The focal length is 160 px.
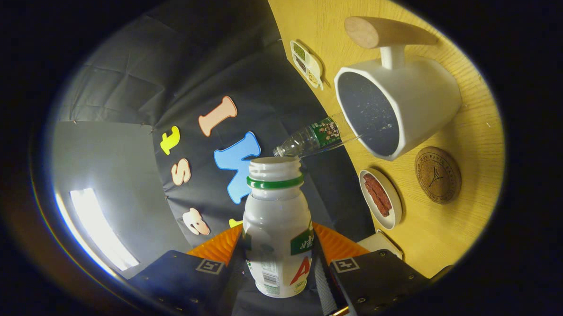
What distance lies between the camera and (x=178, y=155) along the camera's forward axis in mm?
977

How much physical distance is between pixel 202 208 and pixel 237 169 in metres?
0.423

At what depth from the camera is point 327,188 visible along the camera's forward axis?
2.239 feet

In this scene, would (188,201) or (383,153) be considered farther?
(188,201)

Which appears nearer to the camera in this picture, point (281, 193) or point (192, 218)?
point (281, 193)

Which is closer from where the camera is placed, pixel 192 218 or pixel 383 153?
pixel 383 153

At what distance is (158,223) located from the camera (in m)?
1.047

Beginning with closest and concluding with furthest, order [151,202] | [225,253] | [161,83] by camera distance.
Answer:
[225,253] → [161,83] → [151,202]

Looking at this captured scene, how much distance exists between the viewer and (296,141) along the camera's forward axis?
32.6 centimetres

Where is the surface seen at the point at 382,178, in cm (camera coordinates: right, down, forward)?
(20.0, 4.5, 26.1)

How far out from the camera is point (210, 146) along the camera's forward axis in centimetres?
89.9

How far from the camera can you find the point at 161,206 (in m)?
1.022

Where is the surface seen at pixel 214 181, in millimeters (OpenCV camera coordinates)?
(-407, 161, 872)

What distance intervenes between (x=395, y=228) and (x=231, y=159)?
835 mm

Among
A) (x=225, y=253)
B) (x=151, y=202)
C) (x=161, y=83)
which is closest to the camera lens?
(x=225, y=253)

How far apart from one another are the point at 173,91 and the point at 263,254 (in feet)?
3.967

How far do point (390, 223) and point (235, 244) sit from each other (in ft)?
1.162

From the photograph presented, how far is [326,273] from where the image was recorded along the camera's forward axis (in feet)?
0.200

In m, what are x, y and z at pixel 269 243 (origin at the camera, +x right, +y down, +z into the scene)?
(-0.008, 0.066, 0.090)

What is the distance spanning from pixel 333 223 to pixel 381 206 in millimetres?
412

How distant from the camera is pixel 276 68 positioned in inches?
31.65

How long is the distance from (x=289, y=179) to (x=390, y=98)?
78mm

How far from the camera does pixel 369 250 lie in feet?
1.104
